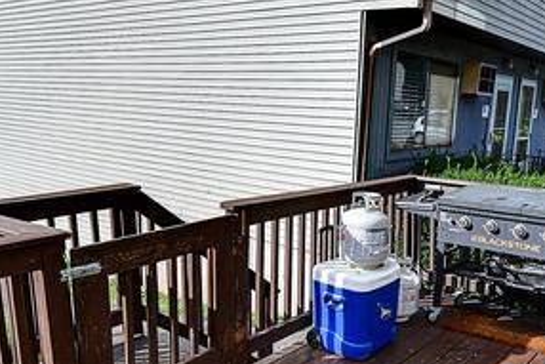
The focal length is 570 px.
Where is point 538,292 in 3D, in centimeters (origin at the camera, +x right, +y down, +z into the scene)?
(193, 80, 391)

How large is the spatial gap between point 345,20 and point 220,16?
1783 millimetres

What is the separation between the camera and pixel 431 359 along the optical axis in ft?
10.8

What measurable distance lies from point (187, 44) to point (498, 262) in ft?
15.4

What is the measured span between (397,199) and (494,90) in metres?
4.32

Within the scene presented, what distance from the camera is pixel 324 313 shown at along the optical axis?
3404mm

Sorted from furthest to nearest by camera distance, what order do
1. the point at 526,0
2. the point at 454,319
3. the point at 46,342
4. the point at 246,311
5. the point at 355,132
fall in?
the point at 526,0 → the point at 355,132 → the point at 454,319 → the point at 246,311 → the point at 46,342

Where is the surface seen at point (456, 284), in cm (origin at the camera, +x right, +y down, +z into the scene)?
(158, 88, 468)

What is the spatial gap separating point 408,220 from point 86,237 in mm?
6525

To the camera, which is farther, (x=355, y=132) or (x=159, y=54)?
(x=159, y=54)

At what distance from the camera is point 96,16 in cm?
843

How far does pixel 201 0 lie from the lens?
7.02 m

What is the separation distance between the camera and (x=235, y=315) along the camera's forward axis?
3060 millimetres

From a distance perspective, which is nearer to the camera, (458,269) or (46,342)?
(46,342)

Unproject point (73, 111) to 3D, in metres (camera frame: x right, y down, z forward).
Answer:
(-2.96, -1.04, 9.07)

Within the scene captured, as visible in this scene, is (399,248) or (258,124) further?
(258,124)

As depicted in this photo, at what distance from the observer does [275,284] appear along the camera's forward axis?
347 cm

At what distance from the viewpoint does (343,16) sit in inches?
223

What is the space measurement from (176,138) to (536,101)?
648 cm

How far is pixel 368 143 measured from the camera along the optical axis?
5.60 meters

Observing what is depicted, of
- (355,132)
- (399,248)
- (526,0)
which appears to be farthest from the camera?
(526,0)

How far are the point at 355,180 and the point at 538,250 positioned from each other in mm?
2369

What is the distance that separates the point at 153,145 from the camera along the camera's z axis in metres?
7.83
